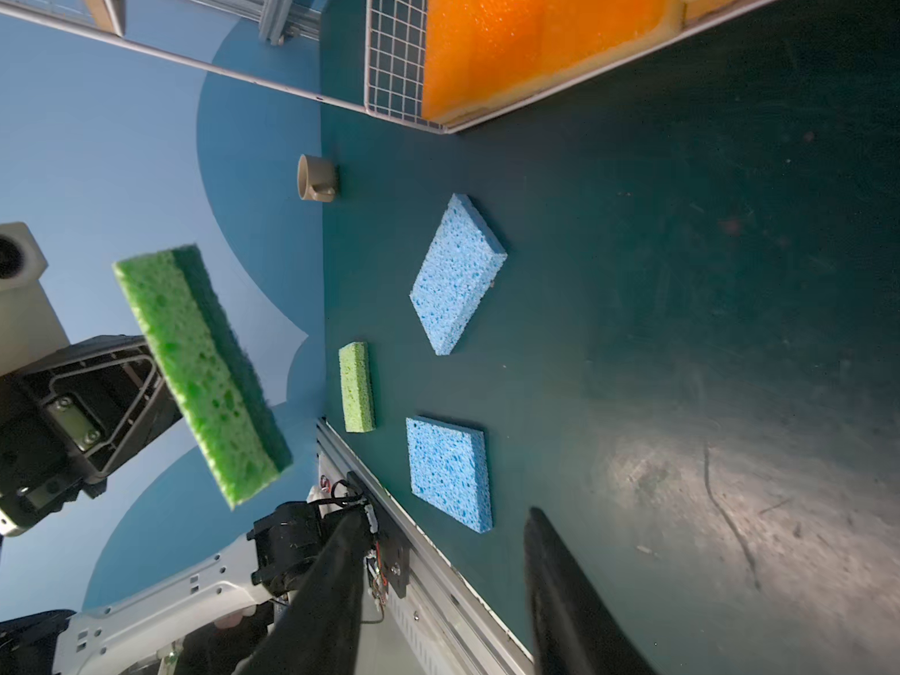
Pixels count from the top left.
**Question:** Passing an item from the spot of the blue sponge near [464, 256] to the spot of the green sponge near [208, 371], which image direction does it move: right or left?
**Answer:** left

**Question:** If the orange sponge near [510, 46] were moved to the opposite side of the gripper, would it then be to the right of the gripper from the camera's view?
**Answer:** no

**Question:** If the image were rotated by two quarter turns, would the green sponge near [208, 371] sit on the left or right?
**Answer:** right

**Question:** A gripper starting at the camera moves straight at a fixed speed. Which of the orange sponge near [510, 46] or the green sponge near [208, 371] takes less time to reach?
**Answer:** the green sponge

